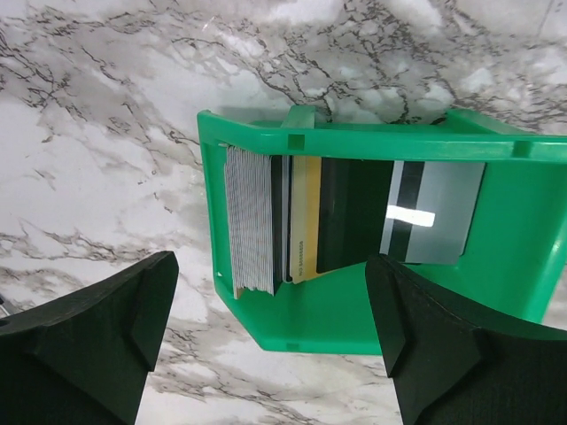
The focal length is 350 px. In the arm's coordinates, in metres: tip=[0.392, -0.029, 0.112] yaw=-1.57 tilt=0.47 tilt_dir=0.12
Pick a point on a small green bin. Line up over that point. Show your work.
Small green bin: pixel (508, 269)
Spot straight below the gripper: (278, 222)
Gap right in the picture ≈ 0.124 m
Gap up in the picture ≈ -0.023 m
Picture right, in the arm's axes = (cos(yaw), sin(yaw)) = (cos(-1.57), sin(-1.57)) = (0.001, -1.000)
Picture up, in the arm's axes = (-sin(yaw), cos(yaw)) = (1.000, 0.001)
Move = gap right × picture right + gap up × picture up = 0.124 × (0.001, -1.000) + (-0.023) × (1.000, 0.001) = (-0.023, -0.124) m
Target = tip + move = (0.392, -0.029) + (-0.023, -0.124) = (0.369, -0.153) m
Distance to move = √((-0.023)² + (-0.124)²) = 0.126 m
Lined up to begin with (within 0.02 m)? 0.126 ≥ 0.02, so no
